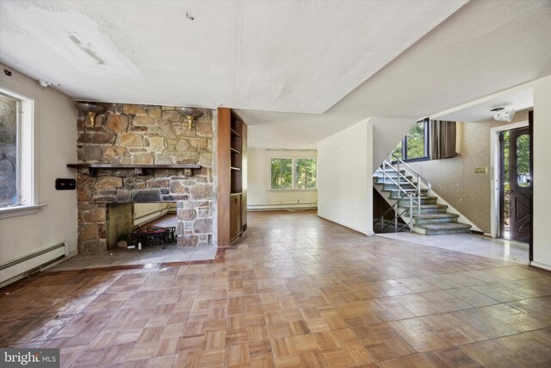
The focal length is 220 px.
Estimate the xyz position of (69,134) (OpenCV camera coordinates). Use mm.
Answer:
(-3142, -748, 3281)

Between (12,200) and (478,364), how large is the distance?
4.55m

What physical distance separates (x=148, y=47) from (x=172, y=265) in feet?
8.39

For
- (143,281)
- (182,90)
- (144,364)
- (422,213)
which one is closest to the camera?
(144,364)

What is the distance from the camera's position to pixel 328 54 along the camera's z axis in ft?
6.83

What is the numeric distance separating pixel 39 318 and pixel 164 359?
1.33 meters

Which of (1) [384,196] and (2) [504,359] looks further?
(1) [384,196]

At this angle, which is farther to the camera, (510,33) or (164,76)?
(164,76)

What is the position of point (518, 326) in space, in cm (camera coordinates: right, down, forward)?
(188, 110, 166)

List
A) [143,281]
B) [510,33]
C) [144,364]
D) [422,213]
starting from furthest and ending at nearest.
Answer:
[422,213] → [143,281] → [510,33] → [144,364]

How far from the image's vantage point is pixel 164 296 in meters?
2.11

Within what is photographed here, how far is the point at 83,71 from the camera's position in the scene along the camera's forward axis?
2449 millimetres

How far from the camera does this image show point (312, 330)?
5.33ft

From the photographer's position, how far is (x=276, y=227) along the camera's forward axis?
534cm

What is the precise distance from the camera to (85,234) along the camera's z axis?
347 centimetres

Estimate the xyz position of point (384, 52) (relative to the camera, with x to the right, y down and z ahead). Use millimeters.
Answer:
(1011, -1223, 1999)

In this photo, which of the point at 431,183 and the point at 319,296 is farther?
the point at 431,183

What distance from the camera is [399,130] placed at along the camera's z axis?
472cm

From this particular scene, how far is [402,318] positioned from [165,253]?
3254mm

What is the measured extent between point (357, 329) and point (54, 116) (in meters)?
4.46

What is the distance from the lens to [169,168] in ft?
11.7

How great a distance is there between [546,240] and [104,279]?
212 inches

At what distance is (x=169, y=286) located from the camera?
91.4 inches
